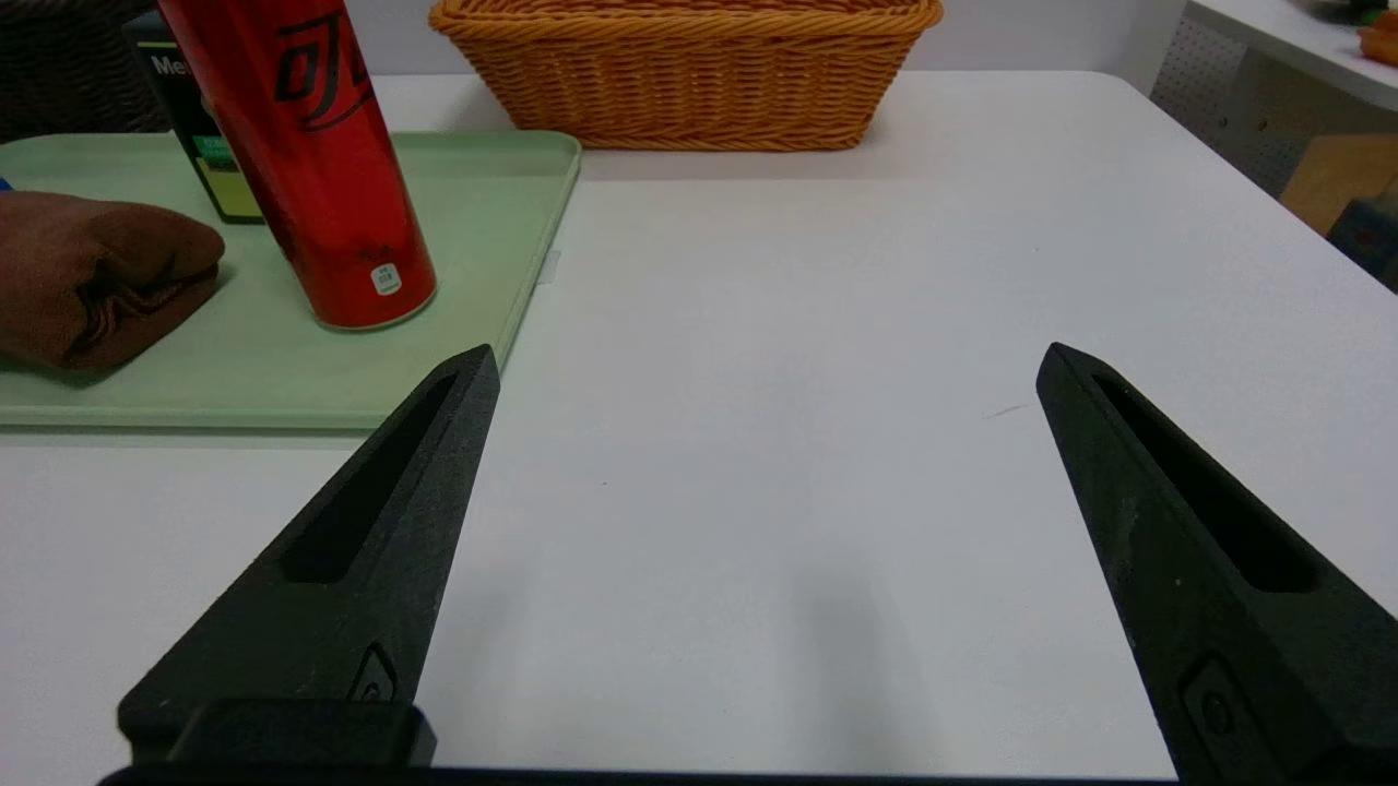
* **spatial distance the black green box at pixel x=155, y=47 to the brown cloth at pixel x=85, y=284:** 12.5 centimeters
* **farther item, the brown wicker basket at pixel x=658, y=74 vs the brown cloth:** the brown wicker basket
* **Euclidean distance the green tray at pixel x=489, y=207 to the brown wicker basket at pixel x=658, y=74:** 12.5 centimeters
